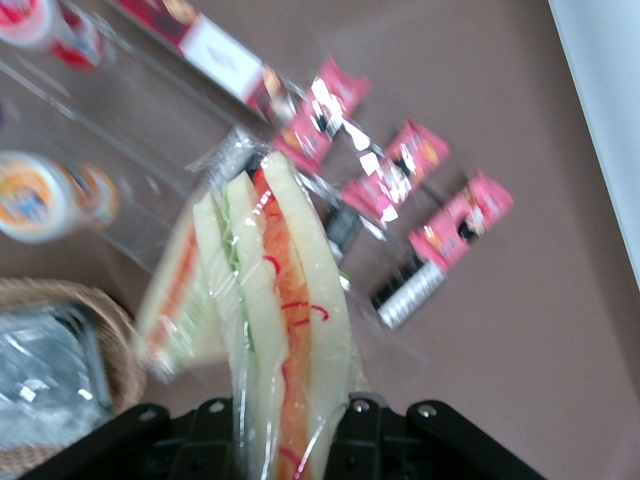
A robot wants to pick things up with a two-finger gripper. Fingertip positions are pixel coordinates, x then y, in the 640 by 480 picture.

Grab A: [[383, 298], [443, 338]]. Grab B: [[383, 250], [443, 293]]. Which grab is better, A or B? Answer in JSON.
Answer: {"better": "B", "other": "finger_hits_object"}

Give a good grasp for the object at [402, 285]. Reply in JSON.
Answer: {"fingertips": [[374, 267], [430, 302]]}

